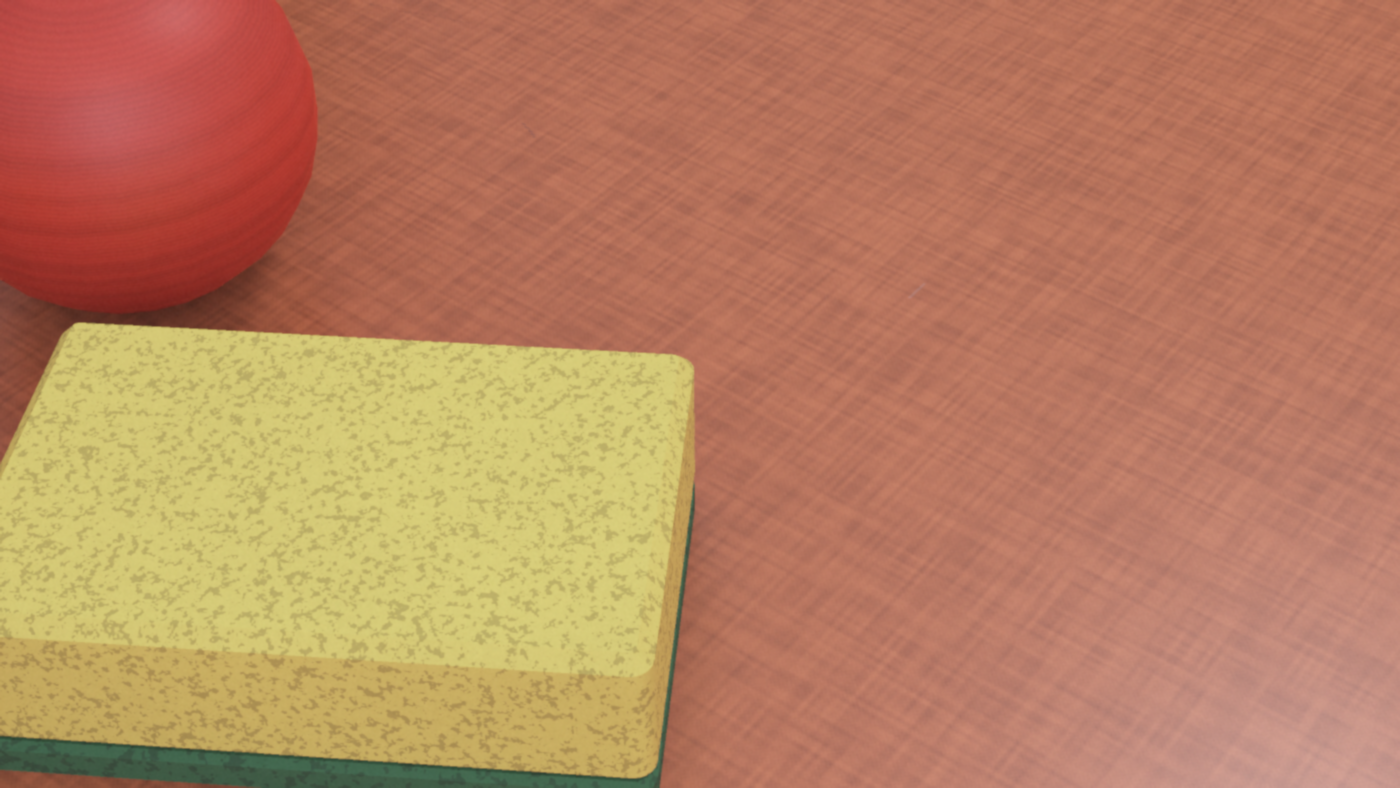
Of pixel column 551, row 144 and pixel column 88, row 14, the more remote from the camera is pixel column 551, row 144.
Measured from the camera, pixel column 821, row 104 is 0.38 m away.
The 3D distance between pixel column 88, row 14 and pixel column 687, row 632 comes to 0.12 m.
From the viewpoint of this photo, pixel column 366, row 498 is 0.27 m away.
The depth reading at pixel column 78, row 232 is 0.31 m.
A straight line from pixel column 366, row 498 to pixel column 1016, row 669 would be 0.09 m long.
